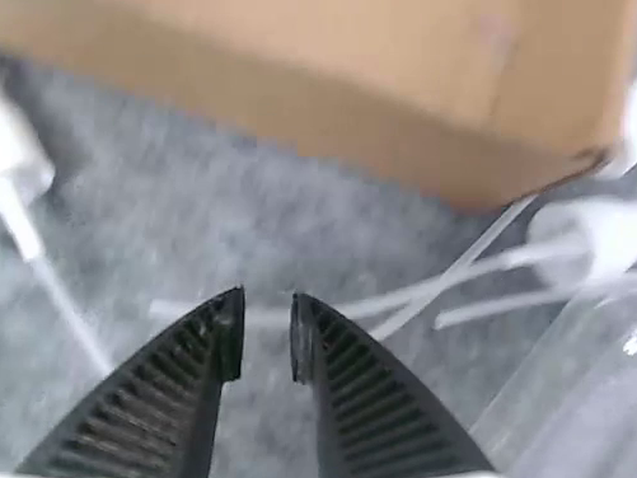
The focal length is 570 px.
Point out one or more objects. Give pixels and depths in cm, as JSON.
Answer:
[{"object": "bottle", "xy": [603, 421], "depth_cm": 16.2}]

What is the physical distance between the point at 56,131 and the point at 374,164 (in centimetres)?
8.5

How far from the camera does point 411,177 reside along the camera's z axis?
0.154 meters

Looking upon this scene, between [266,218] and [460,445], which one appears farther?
[266,218]

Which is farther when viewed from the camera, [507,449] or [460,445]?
[507,449]

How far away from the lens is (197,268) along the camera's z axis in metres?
0.151

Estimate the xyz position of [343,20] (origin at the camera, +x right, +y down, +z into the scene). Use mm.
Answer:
(8, -65, 170)

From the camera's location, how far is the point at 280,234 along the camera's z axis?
0.514ft

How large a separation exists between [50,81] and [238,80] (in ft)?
0.208

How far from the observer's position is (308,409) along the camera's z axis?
150mm

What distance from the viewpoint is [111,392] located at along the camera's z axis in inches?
3.78

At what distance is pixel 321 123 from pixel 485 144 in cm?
3.8

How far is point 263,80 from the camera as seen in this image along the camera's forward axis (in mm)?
119

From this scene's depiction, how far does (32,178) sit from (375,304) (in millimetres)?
94

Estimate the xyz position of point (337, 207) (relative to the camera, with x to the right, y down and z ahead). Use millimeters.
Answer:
(5, -9, 160)

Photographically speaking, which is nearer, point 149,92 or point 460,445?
point 460,445

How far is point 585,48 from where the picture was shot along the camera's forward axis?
0.442ft

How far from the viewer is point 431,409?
0.313 feet
